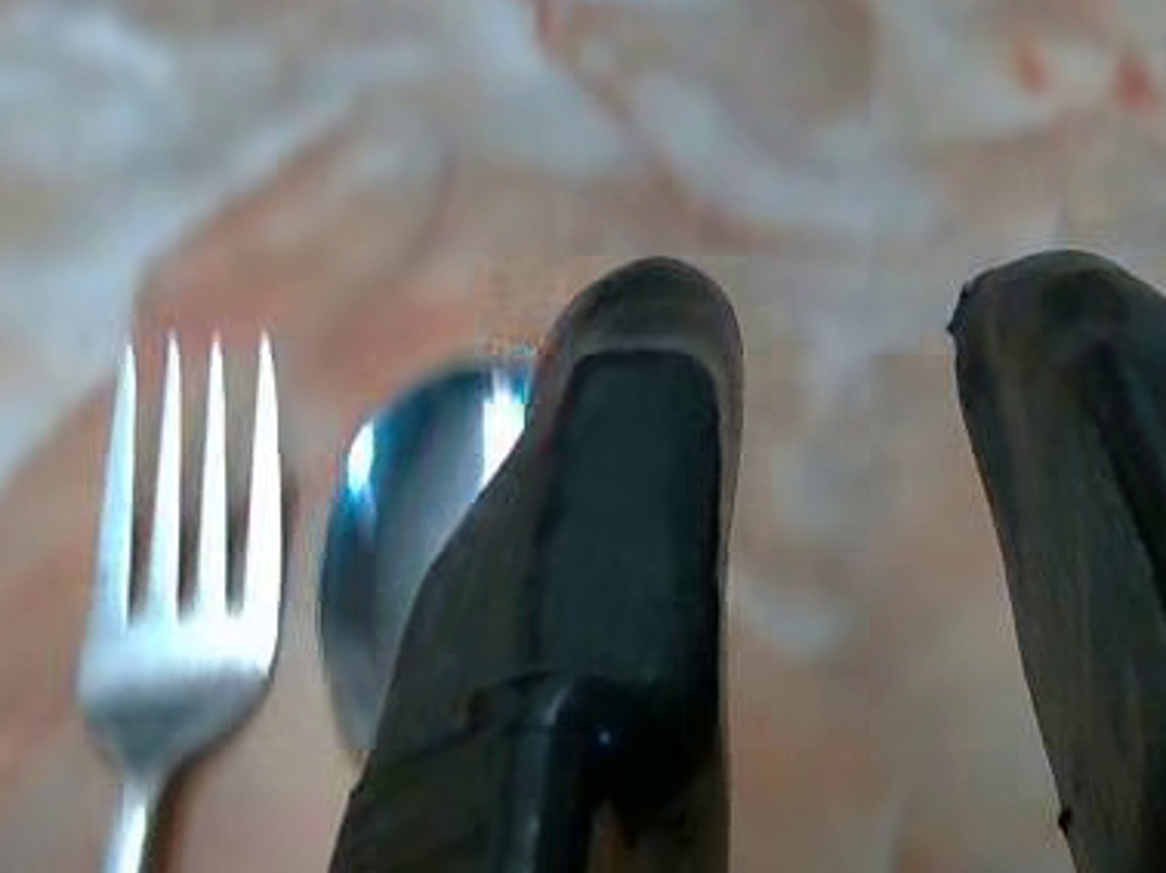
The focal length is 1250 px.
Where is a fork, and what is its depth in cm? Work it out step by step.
Location: (174, 667)
Edge pixels: (77, 679), (254, 702)
Span in the image = √((254 − 77)² + (702 − 679)²) = 178 px
Actual span ≈ 2.2 cm
Depth = focal length × actual span ÷ span in the image = 1250 × 2.2 ÷ 178 = 15.4 cm
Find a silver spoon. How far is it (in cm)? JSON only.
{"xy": [421, 461], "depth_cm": 15.2}
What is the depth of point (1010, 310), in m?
0.094
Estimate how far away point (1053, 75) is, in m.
0.275
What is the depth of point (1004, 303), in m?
0.096
